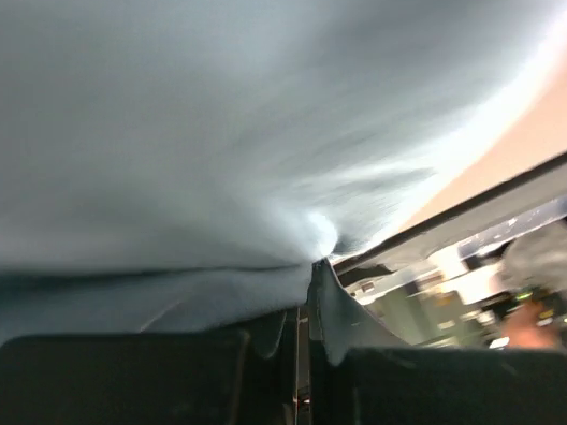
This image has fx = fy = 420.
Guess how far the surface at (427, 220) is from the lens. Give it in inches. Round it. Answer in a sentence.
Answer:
The surface at (427, 220) has a depth from the camera of 10 inches.
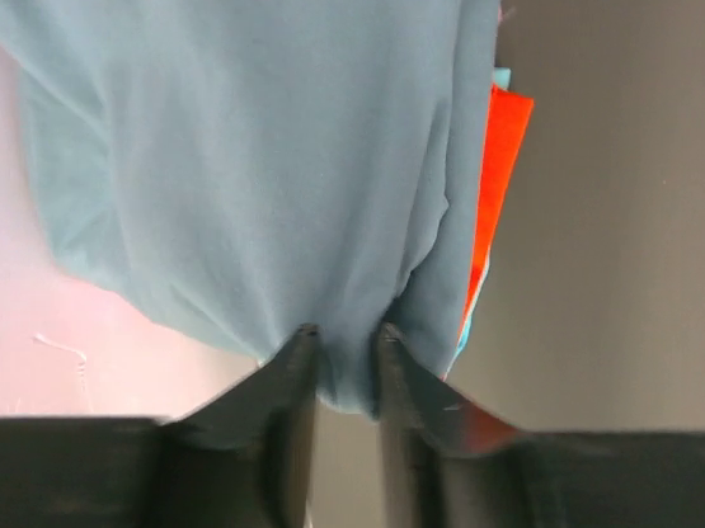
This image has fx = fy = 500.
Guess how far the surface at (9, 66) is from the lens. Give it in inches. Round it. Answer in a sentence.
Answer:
The surface at (9, 66) has a depth from the camera of 10 inches.
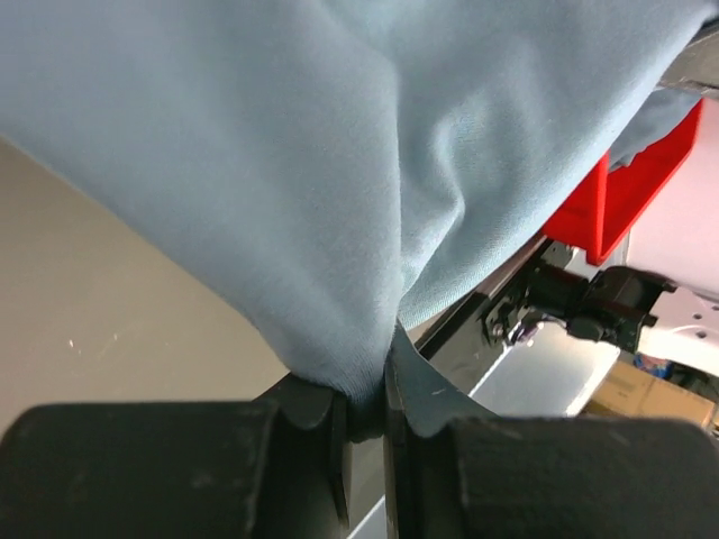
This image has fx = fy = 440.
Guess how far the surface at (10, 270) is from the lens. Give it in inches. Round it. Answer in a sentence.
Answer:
The surface at (10, 270) has a depth from the camera of 8 inches.
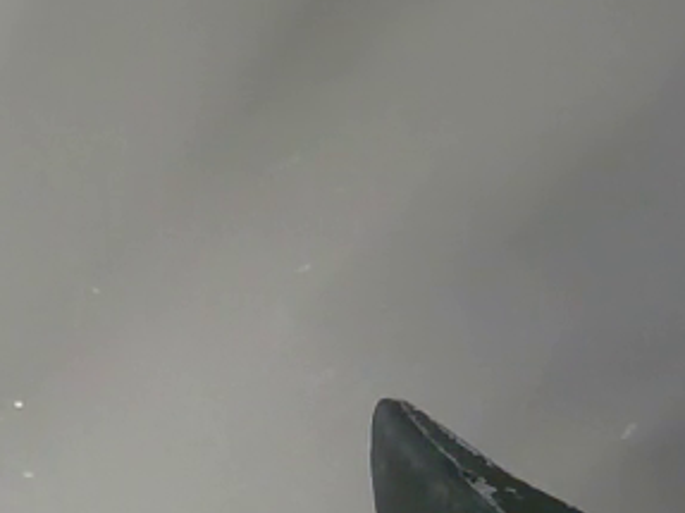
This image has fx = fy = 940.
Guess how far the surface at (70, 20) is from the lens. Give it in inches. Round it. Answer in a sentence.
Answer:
The surface at (70, 20) has a depth from the camera of 10 inches.
